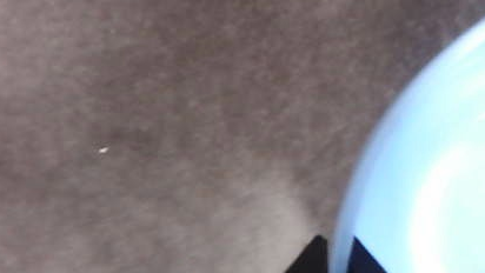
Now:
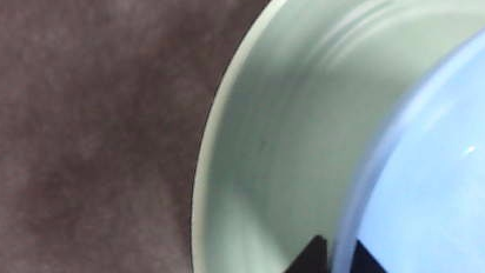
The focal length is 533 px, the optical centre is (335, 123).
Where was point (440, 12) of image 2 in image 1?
out of view
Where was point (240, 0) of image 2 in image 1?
out of view
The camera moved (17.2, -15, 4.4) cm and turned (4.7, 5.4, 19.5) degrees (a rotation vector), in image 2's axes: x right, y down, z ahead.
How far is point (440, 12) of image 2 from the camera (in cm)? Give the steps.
Match in image 1: out of view, so can't triangulate
Depth by eye: about 18.4 cm
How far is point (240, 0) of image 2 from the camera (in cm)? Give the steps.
Match in image 1: out of view, so can't triangulate
Depth by eye: about 17.4 cm
